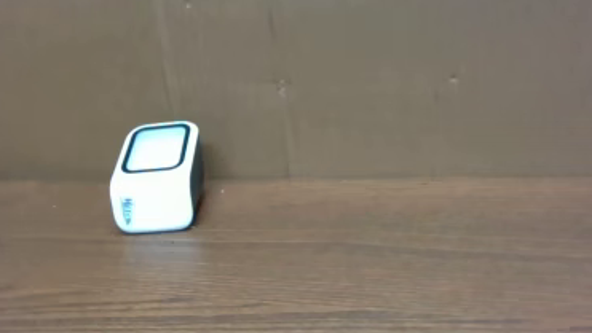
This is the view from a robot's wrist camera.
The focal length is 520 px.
Question: Tell me the distance from the viewpoint to the surface at [26, 225]. Report lengths in meters.
Answer: roughly 0.611 m

Question: How far away does the surface at [481, 91] sit from the point where this was shot? Report lengths in meters.
Answer: roughly 0.579 m

Question: Camera-to-surface at [29, 2] range? Report lengths in meters.
Answer: roughly 0.655 m

Question: From where this photo was taken, how far away is the surface at [240, 235]? Report lengths in meters.
Answer: roughly 0.539 m

Question: Depth reading at the surface at [576, 59]? Report lengths in meters.
Answer: roughly 0.547 m

Question: How far away does the surface at [396, 69] sit from the point where this was shot? Report lengths in meters.
Answer: roughly 0.589 m

